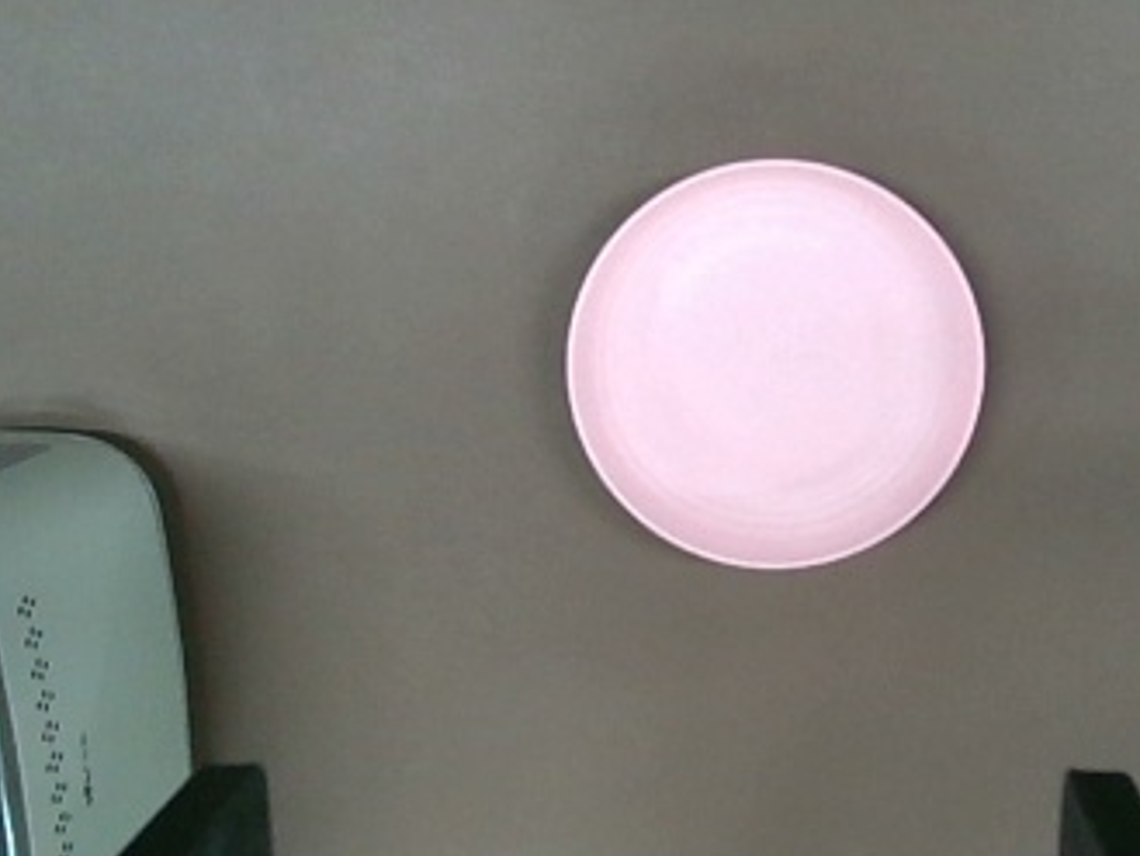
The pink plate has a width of 19.8 cm.
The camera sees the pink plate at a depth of 65.9 cm.
